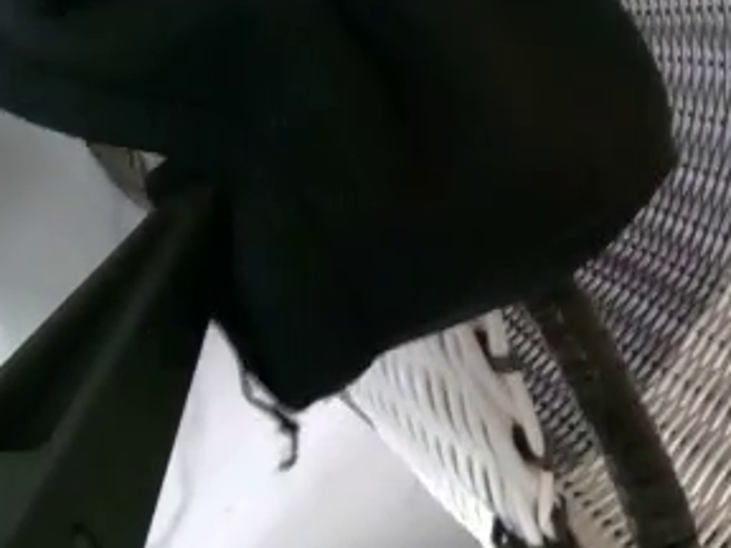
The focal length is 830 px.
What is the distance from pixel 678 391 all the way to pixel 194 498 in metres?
0.431

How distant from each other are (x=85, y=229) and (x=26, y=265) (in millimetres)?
43

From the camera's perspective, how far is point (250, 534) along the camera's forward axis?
776mm

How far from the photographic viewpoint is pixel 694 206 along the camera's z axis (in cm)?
50.0

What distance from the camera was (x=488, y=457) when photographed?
0.235 meters

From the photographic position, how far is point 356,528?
2.742 feet

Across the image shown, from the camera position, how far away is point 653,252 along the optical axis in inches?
20.46

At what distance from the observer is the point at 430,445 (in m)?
0.270

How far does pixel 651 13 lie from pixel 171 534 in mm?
567

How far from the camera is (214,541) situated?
0.760 m

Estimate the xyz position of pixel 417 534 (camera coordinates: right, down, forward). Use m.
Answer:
(0.057, 0.271, 0.880)

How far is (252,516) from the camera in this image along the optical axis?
76.9 cm

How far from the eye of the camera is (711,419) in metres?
0.457

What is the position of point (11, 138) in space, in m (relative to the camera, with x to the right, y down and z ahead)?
(-0.223, -0.088, 0.555)

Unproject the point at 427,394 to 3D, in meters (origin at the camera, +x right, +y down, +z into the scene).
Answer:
(0.019, 0.036, 0.249)
